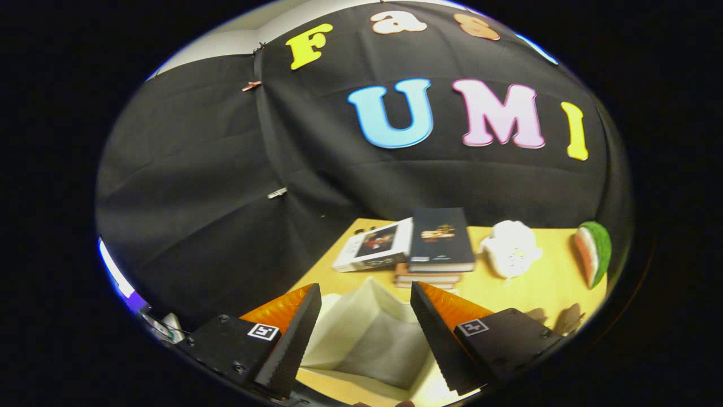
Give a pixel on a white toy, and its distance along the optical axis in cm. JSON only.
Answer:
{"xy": [511, 249], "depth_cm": 36.9}

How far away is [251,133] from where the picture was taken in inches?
29.13

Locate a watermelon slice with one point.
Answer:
(593,251)

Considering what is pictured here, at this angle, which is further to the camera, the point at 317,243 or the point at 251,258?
the point at 317,243

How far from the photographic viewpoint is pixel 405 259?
0.455 m

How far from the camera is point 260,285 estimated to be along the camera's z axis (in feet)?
2.514

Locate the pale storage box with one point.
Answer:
(367, 336)

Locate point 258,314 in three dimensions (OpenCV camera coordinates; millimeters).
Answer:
(-67, 74, 83)

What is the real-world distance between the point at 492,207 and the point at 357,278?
0.638 meters

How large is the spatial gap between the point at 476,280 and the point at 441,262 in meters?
0.169

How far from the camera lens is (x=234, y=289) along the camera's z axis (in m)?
0.639

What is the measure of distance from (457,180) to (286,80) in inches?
39.59

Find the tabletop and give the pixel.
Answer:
[542, 288]

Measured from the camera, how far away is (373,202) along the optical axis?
2.836ft

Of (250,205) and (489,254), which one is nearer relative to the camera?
(489,254)

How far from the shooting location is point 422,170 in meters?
0.709

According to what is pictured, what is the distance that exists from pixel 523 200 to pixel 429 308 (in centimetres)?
81.2

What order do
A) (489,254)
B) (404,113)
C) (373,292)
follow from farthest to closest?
(404,113)
(489,254)
(373,292)

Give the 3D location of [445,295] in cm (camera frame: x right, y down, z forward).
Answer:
(5.8, 7.1, 11.3)

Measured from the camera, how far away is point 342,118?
70.5 cm

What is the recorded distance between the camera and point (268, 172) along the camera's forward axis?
2.792 ft
